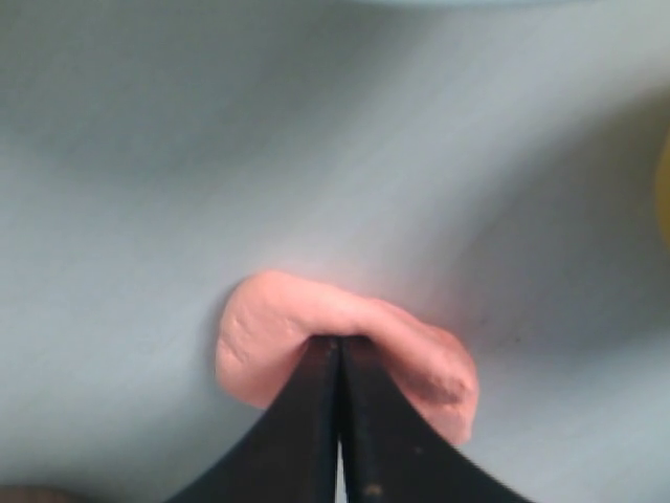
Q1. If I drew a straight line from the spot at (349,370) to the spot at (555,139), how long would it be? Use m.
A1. That's roughly 0.056 meters.

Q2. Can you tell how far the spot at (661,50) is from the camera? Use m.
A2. Roughly 0.085 meters from the viewpoint.

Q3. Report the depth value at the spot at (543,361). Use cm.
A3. Roughly 11.4 centimeters from the viewpoint.

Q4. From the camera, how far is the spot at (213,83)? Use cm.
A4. Depth: 8.9 centimeters.

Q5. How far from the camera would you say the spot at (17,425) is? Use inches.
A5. The camera is 5.0 inches from the spot at (17,425).

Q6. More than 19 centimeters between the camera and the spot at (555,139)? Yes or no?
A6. No.

